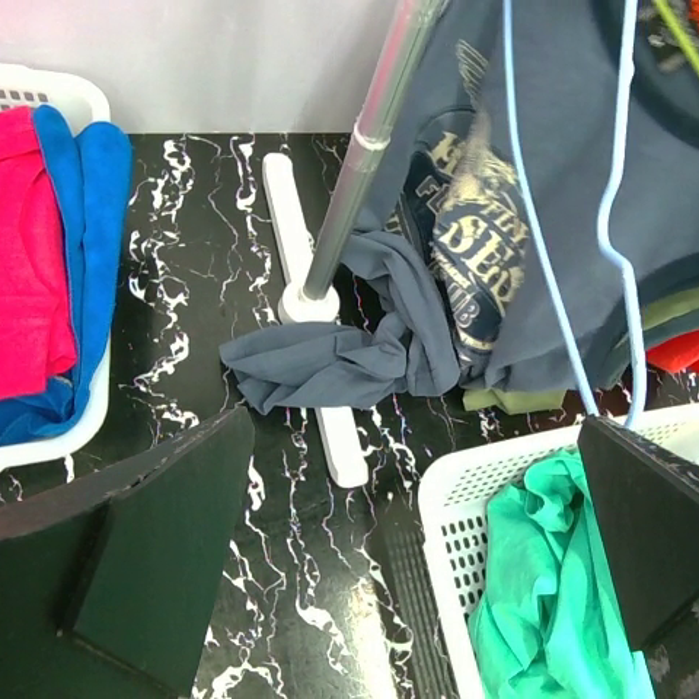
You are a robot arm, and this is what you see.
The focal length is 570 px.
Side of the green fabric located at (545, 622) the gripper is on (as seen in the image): left
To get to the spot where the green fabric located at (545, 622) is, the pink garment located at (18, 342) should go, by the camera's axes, 38 cm to the right, 24 cm down and 9 cm forward.
